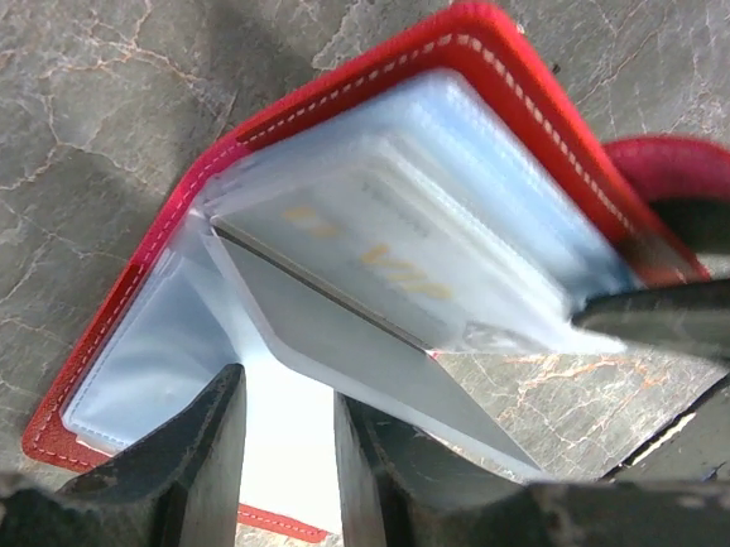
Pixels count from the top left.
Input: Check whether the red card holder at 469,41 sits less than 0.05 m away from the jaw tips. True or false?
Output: False.
